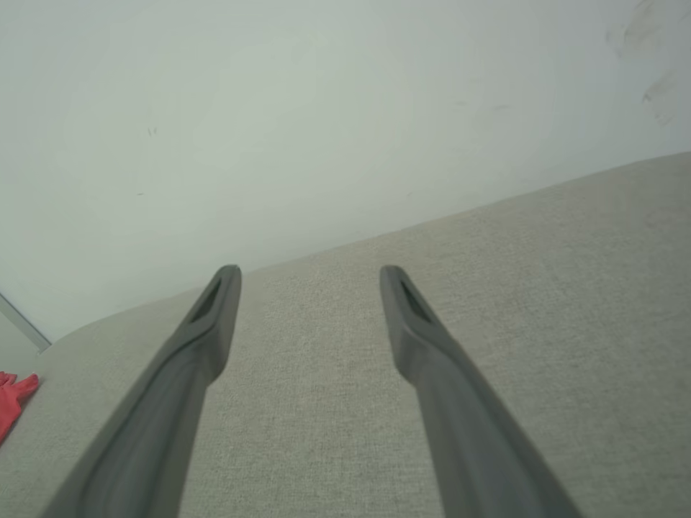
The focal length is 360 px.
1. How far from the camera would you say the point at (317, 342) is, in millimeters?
Its depth is about 333 millimeters.
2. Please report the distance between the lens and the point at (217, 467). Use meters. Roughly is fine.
Depth: 0.26 meters.
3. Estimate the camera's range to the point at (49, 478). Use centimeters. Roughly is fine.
The camera is 30 centimeters from the point at (49, 478).
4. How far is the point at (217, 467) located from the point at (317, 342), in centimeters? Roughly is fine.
Roughly 13 centimeters in a straight line.
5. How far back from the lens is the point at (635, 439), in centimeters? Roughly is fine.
Close to 20 centimeters.
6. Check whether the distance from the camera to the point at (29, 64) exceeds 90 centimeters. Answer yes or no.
no
